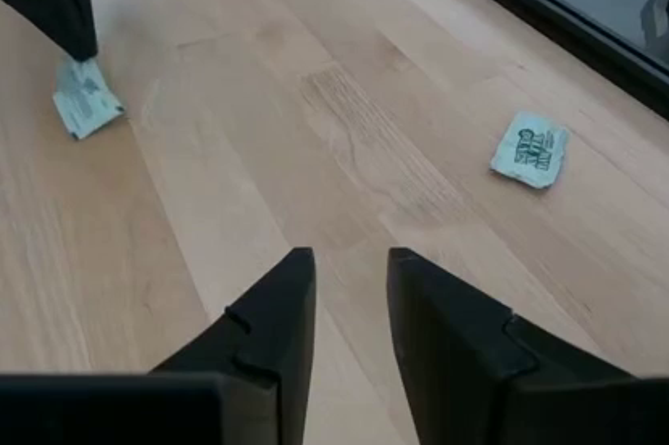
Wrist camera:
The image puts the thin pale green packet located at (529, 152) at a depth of 290 millimetres.
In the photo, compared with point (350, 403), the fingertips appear higher.
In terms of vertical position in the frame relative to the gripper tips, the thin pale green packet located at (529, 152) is further up.
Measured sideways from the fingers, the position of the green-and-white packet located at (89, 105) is 133 millimetres to the left.
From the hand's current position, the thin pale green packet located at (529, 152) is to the right.
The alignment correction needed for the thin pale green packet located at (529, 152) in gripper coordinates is 119 millimetres to the right and 32 millimetres down.
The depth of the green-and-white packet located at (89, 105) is 302 millimetres.
